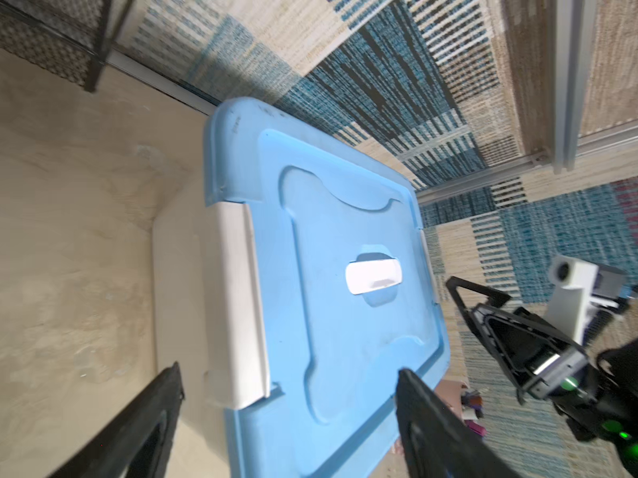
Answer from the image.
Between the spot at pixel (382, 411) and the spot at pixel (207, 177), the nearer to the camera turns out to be the spot at pixel (207, 177).
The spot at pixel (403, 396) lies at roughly 3.7 inches from the camera.
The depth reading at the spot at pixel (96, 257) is 8.8 inches.
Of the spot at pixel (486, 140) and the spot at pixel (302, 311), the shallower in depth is the spot at pixel (302, 311).
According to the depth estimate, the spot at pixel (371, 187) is 11.6 inches from the camera.
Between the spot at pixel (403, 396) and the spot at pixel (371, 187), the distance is 8.9 inches.
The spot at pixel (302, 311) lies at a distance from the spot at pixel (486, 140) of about 24.6 inches.
